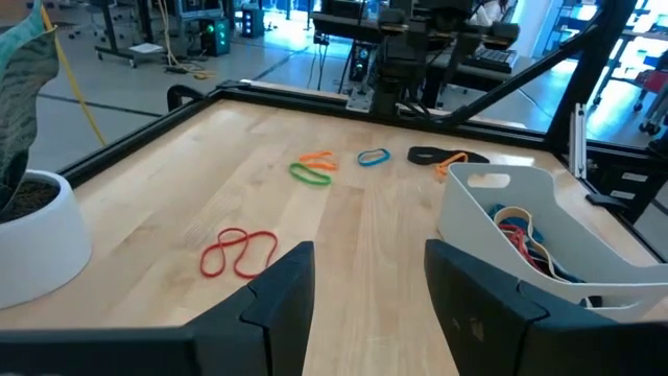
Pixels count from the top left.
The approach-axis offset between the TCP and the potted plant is 13.6 cm.
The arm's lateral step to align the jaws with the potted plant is 23.8 cm to the left.
